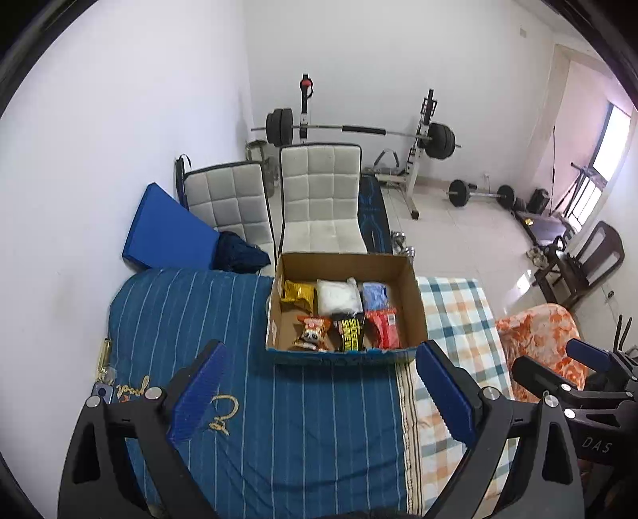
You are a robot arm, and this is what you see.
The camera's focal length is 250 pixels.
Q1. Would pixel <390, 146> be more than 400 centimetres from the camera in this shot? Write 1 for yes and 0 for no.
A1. 0

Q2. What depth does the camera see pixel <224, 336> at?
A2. Close to 60.8 centimetres.

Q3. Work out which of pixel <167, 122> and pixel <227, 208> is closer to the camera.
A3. Pixel <167, 122>.

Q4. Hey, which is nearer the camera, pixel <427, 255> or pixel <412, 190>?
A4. Pixel <427, 255> is in front.

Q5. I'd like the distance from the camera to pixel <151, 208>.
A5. I'd estimate 70.8 centimetres.

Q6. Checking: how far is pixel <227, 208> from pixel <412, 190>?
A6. ~173.7 centimetres

